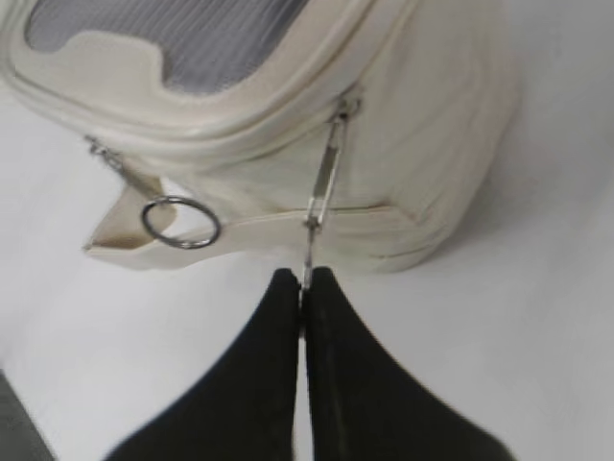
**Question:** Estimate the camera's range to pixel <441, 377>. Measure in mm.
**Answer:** 153 mm

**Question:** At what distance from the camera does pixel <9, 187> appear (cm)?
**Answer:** 31.7 cm

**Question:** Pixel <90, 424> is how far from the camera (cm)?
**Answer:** 21.7 cm

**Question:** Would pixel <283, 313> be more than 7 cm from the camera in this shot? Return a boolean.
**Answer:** true

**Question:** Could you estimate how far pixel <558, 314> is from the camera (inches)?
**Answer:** 5.7 in

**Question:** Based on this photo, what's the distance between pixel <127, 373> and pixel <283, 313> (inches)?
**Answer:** 5.9 in

